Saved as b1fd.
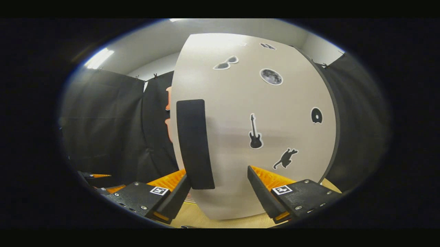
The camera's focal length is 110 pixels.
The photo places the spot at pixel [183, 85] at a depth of 145 mm.
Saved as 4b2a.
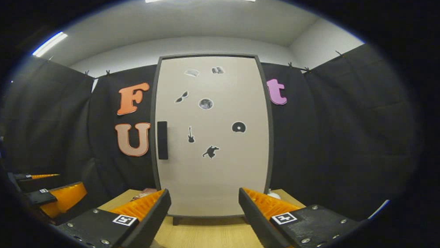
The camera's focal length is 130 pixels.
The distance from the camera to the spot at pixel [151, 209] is 77 mm.
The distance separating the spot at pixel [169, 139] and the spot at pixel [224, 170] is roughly 190 mm.
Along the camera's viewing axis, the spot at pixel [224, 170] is 362 mm out.
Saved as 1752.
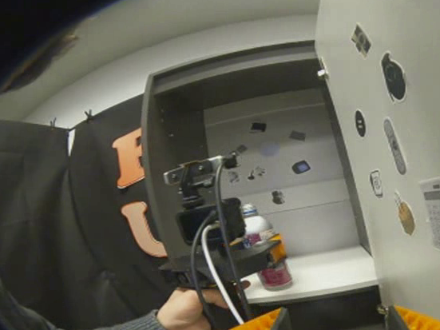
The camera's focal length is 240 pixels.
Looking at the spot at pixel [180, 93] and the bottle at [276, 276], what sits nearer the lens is the bottle at [276, 276].
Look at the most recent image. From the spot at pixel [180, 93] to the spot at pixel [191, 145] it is 192 mm.
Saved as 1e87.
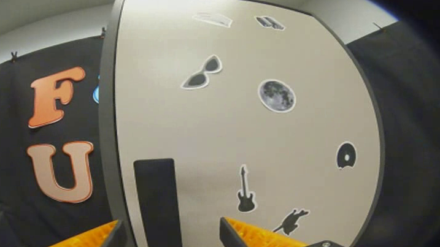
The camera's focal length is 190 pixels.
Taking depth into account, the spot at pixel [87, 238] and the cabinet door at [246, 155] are 162 mm apart.
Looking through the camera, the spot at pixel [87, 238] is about 73 mm away.
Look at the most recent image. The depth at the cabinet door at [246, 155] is 183 mm.
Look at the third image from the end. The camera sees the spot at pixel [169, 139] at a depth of 359 mm.
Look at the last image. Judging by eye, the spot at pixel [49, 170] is 482 mm from the camera.
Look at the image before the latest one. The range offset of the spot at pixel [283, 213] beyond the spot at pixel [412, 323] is 706 mm.
